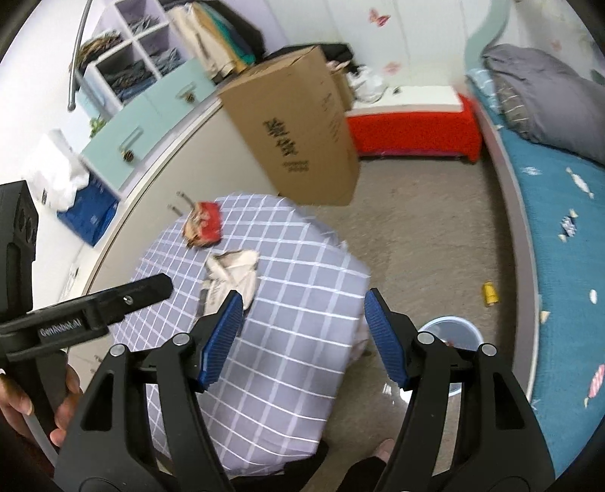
Need depth of the crumpled newspaper located at [232, 271] from the camera.
Answer: 35.4 centimeters
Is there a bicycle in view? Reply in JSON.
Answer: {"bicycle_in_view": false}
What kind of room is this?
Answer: A bedroom
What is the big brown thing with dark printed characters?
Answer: A cardboard box
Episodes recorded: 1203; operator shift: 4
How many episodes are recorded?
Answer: 1203 episodes
